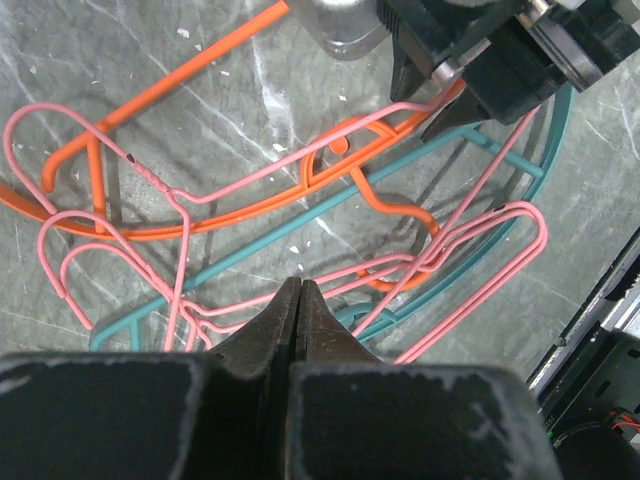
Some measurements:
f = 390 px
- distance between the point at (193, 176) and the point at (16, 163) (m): 0.104
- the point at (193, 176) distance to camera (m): 0.246
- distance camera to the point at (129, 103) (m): 0.227
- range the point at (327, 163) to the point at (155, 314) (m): 0.158
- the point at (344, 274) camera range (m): 0.254
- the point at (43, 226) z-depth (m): 0.245
